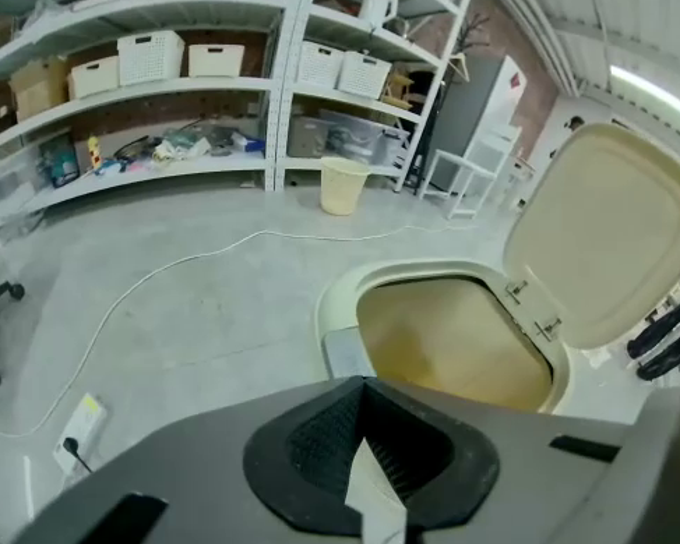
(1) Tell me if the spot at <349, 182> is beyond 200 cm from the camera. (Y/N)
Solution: N
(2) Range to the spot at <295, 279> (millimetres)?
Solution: approx. 737 mm
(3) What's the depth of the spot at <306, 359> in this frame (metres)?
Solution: approx. 0.531 m
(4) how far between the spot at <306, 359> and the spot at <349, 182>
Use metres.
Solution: approx. 0.825 m
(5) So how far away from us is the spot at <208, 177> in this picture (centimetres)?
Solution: approx. 124.4 cm
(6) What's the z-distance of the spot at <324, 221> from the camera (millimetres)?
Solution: approx. 1071 mm
